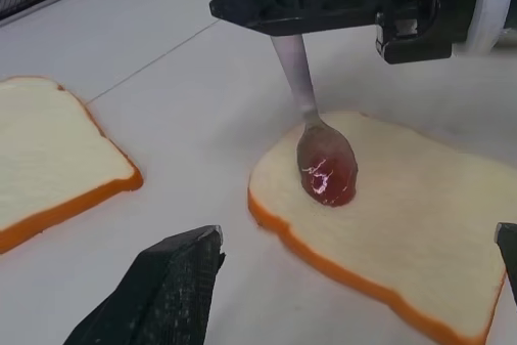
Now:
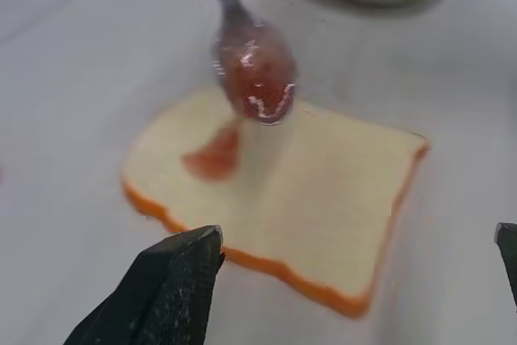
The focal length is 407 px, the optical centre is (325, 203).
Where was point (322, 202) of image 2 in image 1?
[437, 236]
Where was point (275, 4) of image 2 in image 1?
hidden
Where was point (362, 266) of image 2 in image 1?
[477, 306]
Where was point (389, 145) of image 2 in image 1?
[508, 185]
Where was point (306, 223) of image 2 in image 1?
[420, 255]
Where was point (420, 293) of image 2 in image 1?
out of view
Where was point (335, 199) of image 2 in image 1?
[451, 234]
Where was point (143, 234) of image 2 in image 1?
[264, 248]
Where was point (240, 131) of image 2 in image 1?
[358, 158]
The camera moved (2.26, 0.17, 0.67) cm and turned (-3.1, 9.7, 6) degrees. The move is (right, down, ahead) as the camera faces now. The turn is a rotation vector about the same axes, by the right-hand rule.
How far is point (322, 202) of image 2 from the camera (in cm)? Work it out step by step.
Same point in image 1: (437, 236)
Lens distortion: small
With the camera's turn undone = (437, 236) rotated by (3.1, -9.7, -6) degrees = (367, 205)
Disparity in x = 367 − 322 = 45 px
Pixels from centre = 367 − 325 = 42 px
Depth = (focal length × move right − pixels from centre × move ahead) ÷ disparity = (407 × 2.26 − 42 × 0.67) ÷ 45 = (919.82 − 28.14) ÷ 45 = 891.68 ÷ 45 = 19.8 cm
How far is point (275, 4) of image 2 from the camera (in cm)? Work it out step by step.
Same point in image 1: hidden, so can't triangulate
Depth by eye ≈ 31.5 cm
